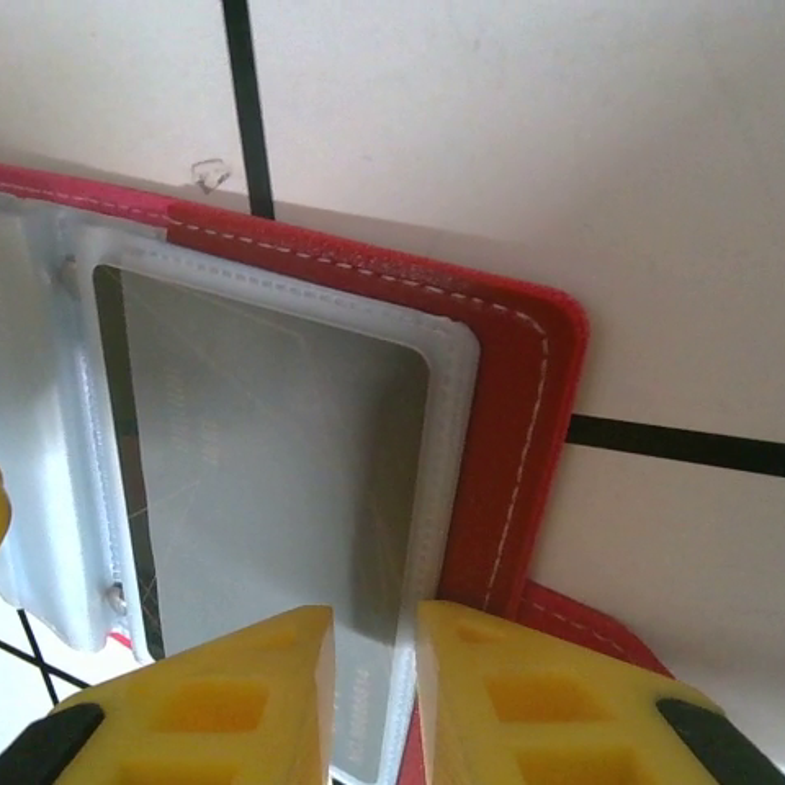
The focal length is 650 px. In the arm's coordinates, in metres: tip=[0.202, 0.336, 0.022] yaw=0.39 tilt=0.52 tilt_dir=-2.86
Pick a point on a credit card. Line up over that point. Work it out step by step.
Credit card: at (272, 475)
Where the gripper would land: (382, 628)
Gap right in the image ~ -0.017 m
Gap up in the image ~ 0.022 m
Image right, in the arm's axes = (cos(yaw), sin(yaw)) = (cos(0.39), sin(0.39)) = (0.925, 0.380)
Image up, in the arm's axes = (-sin(yaw), cos(yaw)) = (-0.380, 0.925)
Move = gap right * image right + gap up * image up = -0.017 * (0.925, 0.380) + 0.022 * (-0.380, 0.925) = (-0.024, 0.014) m
Goal = tip + move = (0.202, 0.336) + (-0.024, 0.014) = (0.178, 0.350) m
Distance to move = sqrt((-0.024)**2 + 0.014**2) = 0.028 m
Lined up to begin with (within 0.02 m)? 0.028 >= 0.02, so no
